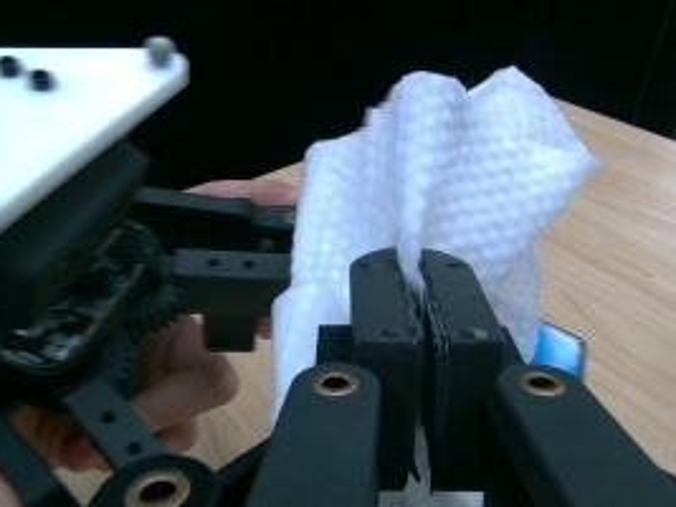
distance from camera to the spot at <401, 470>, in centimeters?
7.7cm
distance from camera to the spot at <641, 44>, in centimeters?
120.3cm
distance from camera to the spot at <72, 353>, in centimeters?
12.8cm
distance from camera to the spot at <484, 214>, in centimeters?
10.3cm
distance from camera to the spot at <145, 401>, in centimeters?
18.1cm
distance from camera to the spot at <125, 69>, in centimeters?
11.4cm
